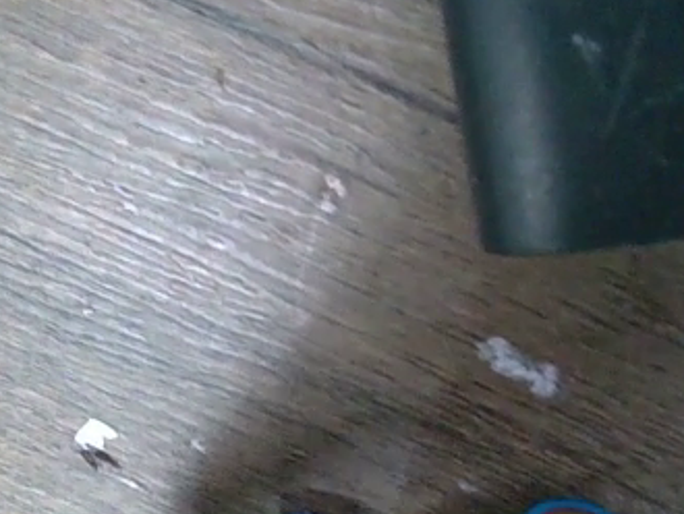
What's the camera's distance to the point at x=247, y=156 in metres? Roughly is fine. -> roughly 0.08 meters
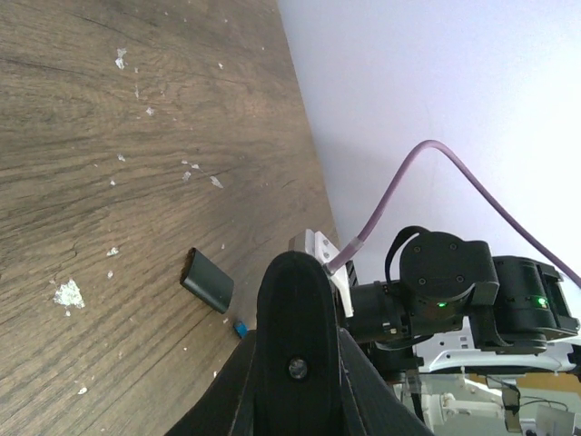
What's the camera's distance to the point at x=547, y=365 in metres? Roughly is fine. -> roughly 0.47 meters
